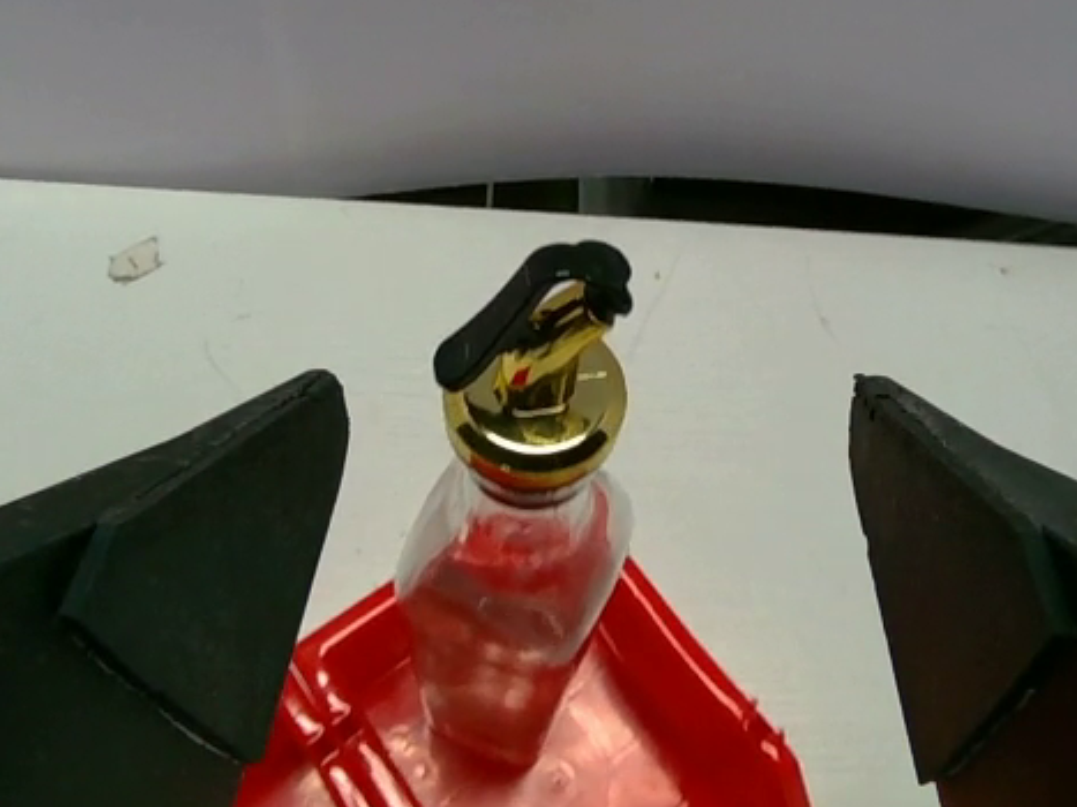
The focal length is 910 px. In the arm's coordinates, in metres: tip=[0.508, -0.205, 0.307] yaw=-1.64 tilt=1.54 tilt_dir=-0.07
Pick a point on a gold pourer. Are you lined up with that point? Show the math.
Gold pourer: pixel (538, 423)
Going straight down, the gripper lands at: (573, 464)
Gap right in the picture ≈ -0.007 m
Gap up in the picture ≈ 0.005 m
Picture right, in the arm's axes = (cos(yaw), sin(yaw)) = (cos(-1.64), sin(-1.64)) = (-0.069, -0.998)
Picture up, in the arm's axes = (-sin(yaw), cos(yaw)) = (0.998, -0.069)
Move = gap right × picture right + gap up × picture up = -0.007 × (-0.069, -0.998) + 0.005 × (0.998, -0.069) = (0.005, 0.007) m
New position = tip + move = (0.508, -0.205) + (0.005, 0.007) = (0.513, -0.198) m
Distance to move = √(0.005² + 0.007²) = 0.009 m
Lined up (within 0.02 m)? 0.009 < 0.02, so yes
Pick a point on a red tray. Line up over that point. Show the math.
Red tray: pixel (693, 780)
Going straight down, the gripper lands at: (573, 464)
Gap right in the picture ≈ 0.083 m
Gap up in the picture ≈ -0.012 m
Picture right, in the arm's axes = (cos(yaw), sin(yaw)) = (cos(-1.64), sin(-1.64)) = (-0.069, -0.998)
Picture up, in the arm's axes = (-sin(yaw), cos(yaw)) = (0.998, -0.069)
Move = gap right × picture right + gap up × picture up = 0.083 × (-0.069, -0.998) + (-0.012) × (0.998, -0.069) = (-0.018, -0.082) m
New position = tip + move = (0.508, -0.205) + (-0.018, -0.082) = (0.490, -0.287) m
Distance to move = √((-0.018)² + (-0.082)²) = 0.084 m
Lined up already (within 0.02 m)? 0.084 ≥ 0.02, so no
